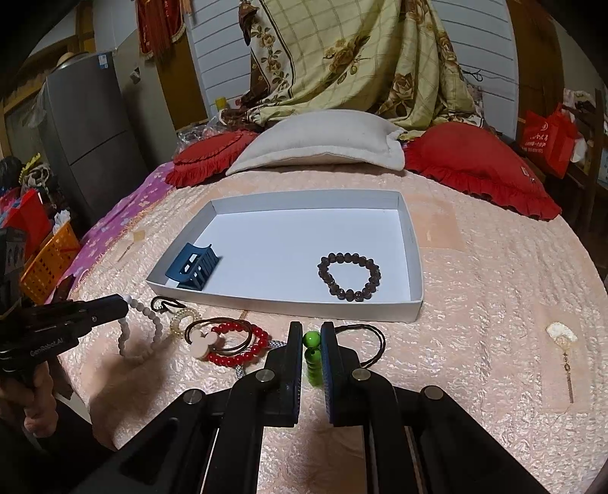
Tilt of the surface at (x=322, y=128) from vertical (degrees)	66°
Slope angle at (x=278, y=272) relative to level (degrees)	1°
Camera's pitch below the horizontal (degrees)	39°
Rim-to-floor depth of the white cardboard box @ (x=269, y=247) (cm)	2.6 centimeters
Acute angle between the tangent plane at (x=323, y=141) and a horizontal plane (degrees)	47°
